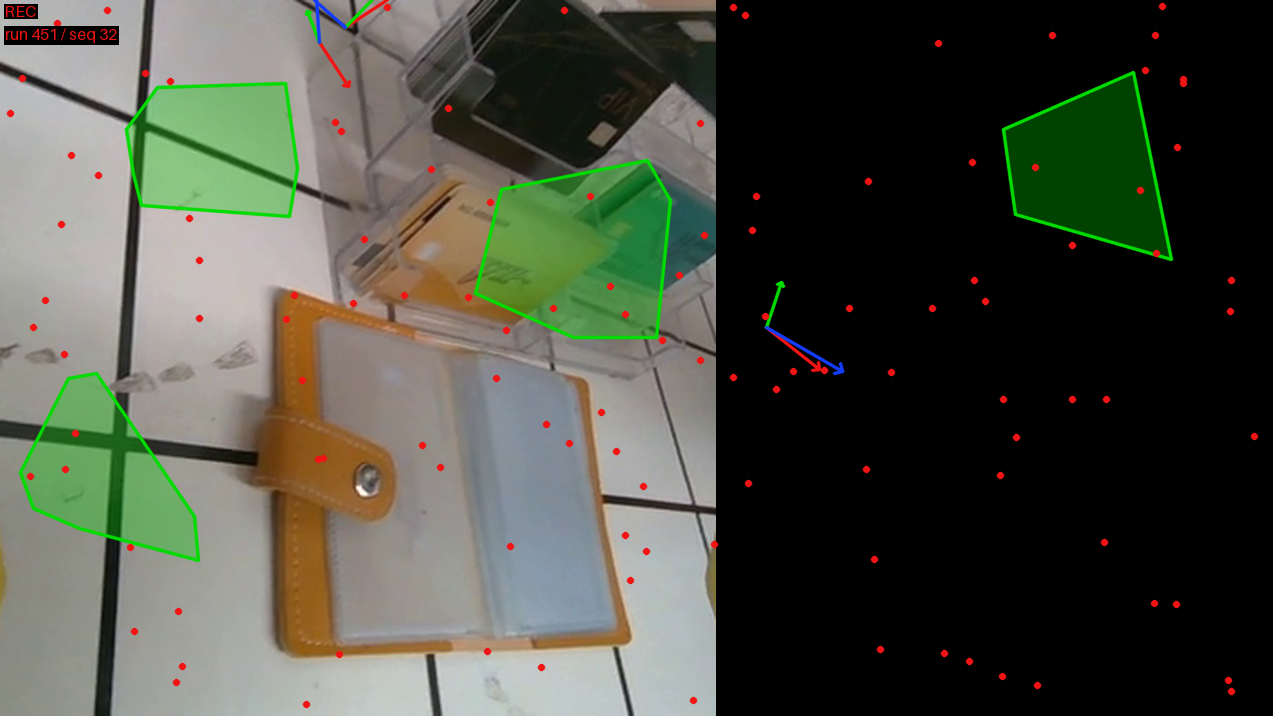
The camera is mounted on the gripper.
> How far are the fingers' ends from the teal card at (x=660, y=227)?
10.1 inches
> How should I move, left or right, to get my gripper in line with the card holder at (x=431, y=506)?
Right
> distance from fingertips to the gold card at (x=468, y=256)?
6.7 inches
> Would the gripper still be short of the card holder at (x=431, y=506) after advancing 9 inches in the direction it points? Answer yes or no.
No
